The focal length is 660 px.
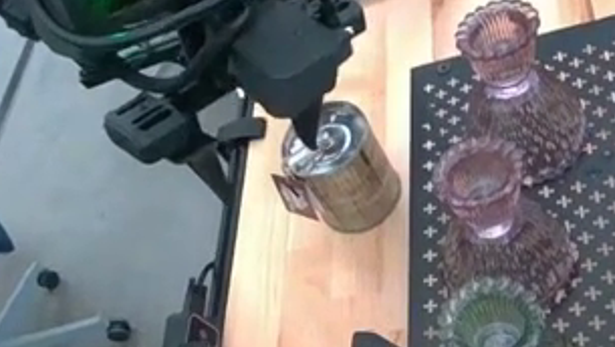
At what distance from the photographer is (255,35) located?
0.377 meters

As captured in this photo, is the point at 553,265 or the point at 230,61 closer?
the point at 553,265

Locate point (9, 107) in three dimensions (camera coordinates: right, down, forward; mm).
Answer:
(-1298, -290, 2739)

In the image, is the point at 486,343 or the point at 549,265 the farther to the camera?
the point at 549,265

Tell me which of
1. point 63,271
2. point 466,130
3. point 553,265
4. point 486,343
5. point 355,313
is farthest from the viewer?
point 63,271

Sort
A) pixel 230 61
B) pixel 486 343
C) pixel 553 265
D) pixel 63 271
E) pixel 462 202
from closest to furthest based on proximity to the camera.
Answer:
pixel 486 343, pixel 462 202, pixel 553 265, pixel 230 61, pixel 63 271

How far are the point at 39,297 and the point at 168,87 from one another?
5.780 ft

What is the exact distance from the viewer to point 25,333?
1785 millimetres

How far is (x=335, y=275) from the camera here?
22.47 inches

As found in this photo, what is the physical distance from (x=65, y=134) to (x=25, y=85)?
0.537m

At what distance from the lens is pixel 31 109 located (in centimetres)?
264.1

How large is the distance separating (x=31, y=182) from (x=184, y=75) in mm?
2179

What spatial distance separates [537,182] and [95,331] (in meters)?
1.568

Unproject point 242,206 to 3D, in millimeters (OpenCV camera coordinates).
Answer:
(-67, 34, 664)

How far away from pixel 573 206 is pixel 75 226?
6.358 ft

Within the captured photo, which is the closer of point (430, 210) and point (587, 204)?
point (587, 204)

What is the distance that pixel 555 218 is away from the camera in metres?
0.370

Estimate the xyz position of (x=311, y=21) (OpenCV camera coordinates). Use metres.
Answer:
(0.001, -0.085, 0.384)

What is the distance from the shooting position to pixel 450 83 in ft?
1.492

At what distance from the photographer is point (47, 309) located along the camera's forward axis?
6.234ft

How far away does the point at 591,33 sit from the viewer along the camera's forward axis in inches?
17.09

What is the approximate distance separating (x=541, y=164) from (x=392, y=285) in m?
0.189

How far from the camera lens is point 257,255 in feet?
2.039
